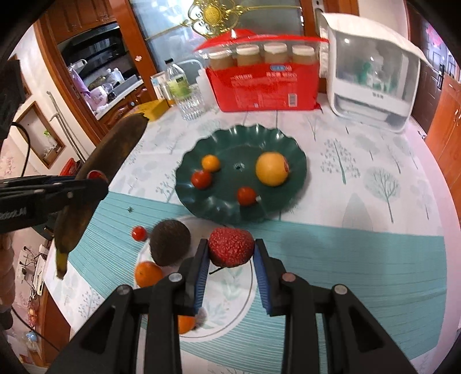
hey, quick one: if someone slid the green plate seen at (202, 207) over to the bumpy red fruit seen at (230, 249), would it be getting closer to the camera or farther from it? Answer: closer
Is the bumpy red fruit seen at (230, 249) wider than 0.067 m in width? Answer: no
